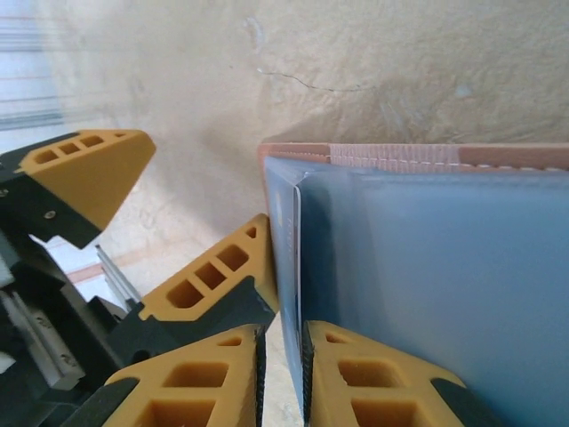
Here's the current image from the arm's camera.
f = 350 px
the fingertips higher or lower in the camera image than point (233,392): higher
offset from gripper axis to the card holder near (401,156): right: 3.0 centimetres, up: 4.4 centimetres
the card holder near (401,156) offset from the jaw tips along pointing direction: 2.0 centimetres
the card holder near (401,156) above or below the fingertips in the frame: above
